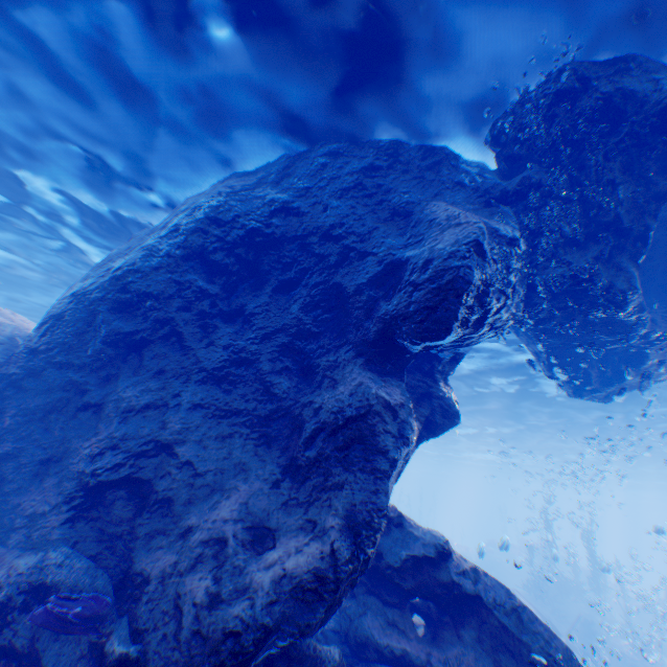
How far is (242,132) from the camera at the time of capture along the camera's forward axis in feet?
25.3

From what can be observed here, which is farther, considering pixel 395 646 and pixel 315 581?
pixel 395 646

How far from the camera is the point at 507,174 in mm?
7063

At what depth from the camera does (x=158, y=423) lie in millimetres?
5968

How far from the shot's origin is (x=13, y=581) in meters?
4.66

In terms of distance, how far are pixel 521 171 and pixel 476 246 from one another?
9.57 ft

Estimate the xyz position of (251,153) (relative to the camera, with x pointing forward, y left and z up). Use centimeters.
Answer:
(818, 201, 441)

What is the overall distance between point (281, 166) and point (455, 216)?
424 centimetres

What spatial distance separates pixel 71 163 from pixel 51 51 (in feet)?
10.5

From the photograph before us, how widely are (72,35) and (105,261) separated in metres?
4.29

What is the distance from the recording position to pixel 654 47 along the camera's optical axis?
17.5 feet

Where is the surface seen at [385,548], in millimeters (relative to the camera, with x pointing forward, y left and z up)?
(5591, -863, -3588)

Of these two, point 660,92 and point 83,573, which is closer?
point 83,573

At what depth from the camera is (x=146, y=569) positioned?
4.72m

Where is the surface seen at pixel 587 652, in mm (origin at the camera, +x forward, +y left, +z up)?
(16381, -12406, -15629)

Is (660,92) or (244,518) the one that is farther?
(660,92)

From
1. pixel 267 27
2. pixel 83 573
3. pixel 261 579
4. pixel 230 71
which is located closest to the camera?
pixel 261 579

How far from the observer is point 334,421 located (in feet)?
17.7

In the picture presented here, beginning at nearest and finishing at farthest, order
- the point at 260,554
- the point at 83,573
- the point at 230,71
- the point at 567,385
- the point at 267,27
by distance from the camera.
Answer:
the point at 260,554, the point at 83,573, the point at 267,27, the point at 230,71, the point at 567,385

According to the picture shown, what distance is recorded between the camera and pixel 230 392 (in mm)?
6375

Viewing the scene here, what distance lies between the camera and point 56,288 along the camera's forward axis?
16.8m

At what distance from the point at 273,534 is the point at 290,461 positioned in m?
1.09

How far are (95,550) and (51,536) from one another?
75 centimetres
